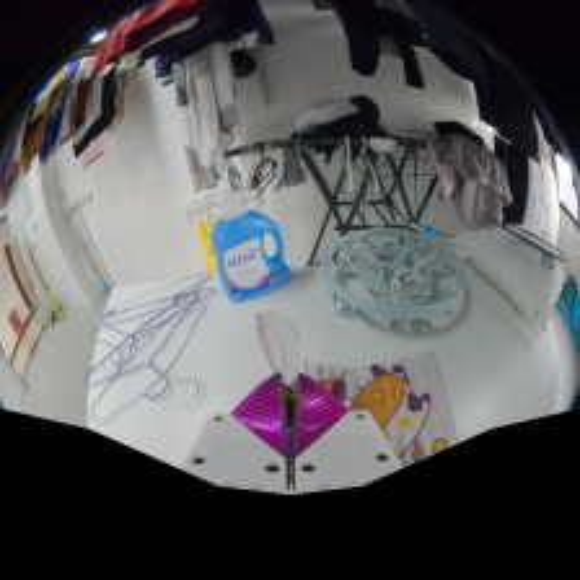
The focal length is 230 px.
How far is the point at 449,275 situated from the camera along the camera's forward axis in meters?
0.420

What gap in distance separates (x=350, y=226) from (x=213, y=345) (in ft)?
2.937

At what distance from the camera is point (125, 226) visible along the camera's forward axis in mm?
1595

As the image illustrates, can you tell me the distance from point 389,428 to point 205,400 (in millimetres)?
275

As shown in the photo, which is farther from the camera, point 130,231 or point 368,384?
point 130,231

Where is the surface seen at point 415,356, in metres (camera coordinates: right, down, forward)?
(0.206, 0.110, 0.321)

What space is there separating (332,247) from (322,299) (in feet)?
0.430

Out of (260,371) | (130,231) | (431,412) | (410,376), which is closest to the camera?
(431,412)

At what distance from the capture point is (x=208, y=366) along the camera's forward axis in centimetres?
36.6

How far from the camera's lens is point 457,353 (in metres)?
0.303

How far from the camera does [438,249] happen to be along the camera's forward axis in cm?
44.8

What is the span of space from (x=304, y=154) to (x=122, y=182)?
1571 millimetres

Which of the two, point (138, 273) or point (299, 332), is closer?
point (299, 332)

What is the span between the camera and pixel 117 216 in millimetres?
1523

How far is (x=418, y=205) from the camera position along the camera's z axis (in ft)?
4.665

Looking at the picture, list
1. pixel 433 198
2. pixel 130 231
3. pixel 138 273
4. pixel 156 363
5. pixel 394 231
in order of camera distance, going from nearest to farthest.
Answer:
pixel 156 363 < pixel 394 231 < pixel 433 198 < pixel 130 231 < pixel 138 273

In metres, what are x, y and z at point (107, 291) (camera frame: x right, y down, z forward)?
(-2.224, 0.027, 2.071)

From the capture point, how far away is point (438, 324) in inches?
14.26

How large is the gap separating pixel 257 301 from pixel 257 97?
132.9 cm

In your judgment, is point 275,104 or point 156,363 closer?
point 156,363

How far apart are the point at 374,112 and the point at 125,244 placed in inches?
88.10

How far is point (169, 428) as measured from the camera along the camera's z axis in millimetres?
266

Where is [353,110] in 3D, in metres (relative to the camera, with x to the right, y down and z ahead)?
(0.323, -0.917, 0.848)
